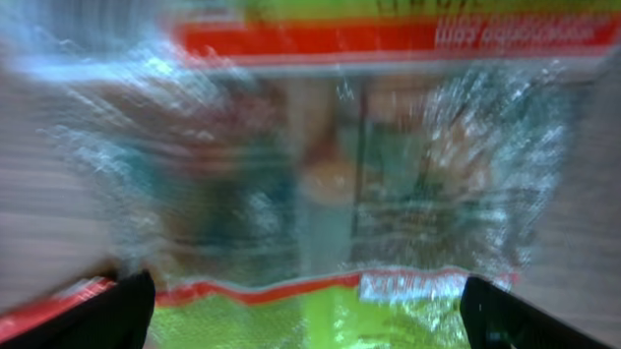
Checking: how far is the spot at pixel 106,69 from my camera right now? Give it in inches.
3.4in
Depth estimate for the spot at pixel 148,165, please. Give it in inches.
4.0in
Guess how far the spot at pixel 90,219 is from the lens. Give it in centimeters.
11.3cm
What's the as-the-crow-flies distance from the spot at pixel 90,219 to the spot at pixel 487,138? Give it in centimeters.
13.8cm
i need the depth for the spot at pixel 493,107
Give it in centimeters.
9.5cm
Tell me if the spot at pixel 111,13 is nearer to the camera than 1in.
No
